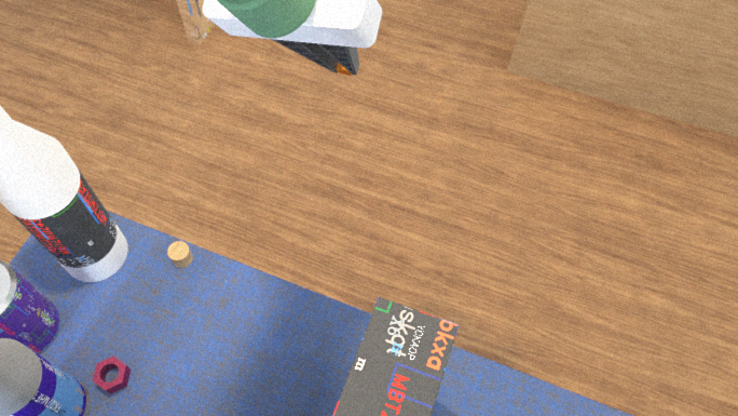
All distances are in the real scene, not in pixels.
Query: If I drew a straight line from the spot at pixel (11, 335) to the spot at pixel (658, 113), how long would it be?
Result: 1741 mm
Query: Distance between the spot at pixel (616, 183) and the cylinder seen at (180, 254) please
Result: 1329 mm
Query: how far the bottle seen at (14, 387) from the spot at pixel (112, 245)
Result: 215 mm
